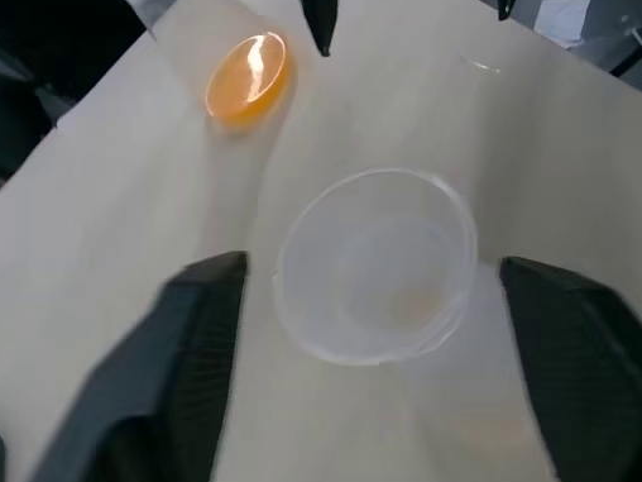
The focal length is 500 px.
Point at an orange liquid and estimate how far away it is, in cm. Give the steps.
Position in the image: (245, 77)
Endpoints: (220, 119), (280, 38)
Size in the image = sqrt((280 - 220)^2 + (119 - 38)^2) = 101 px
Physical size ≈ 9.5 cm
Depth = focal length * physical size / size in the image = 500 * 9.5 / 101 = 47.0 cm
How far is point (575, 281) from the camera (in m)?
0.08
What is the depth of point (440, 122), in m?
0.35
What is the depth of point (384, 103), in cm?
38.6
